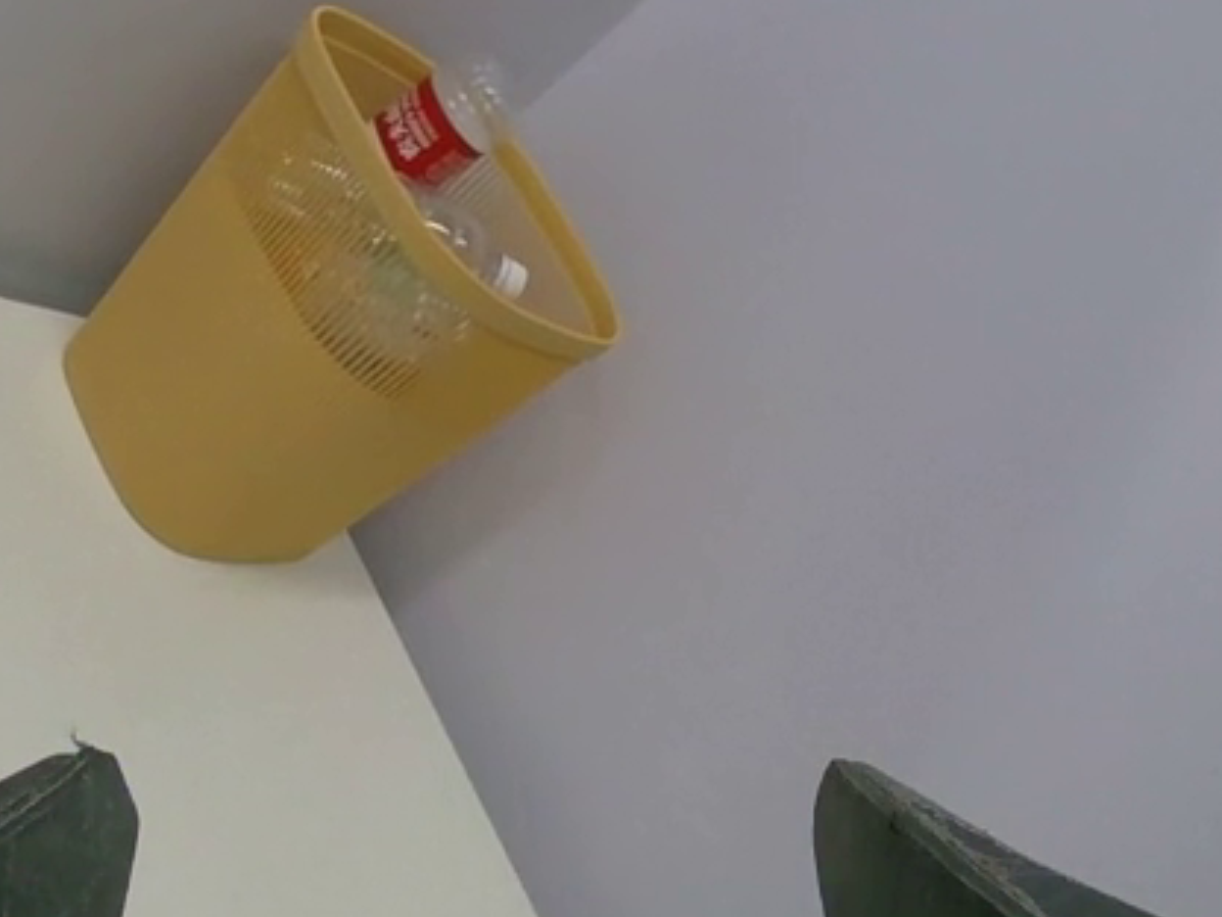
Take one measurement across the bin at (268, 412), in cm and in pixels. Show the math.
Physical size ≈ 36.7 cm
Edges: (92, 437), (511, 144)
Size in pixels = √((511 − 92)² + (437 − 144)²) = 511 px
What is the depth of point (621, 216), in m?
0.962
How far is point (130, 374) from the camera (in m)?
0.826
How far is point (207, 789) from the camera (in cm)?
76.5
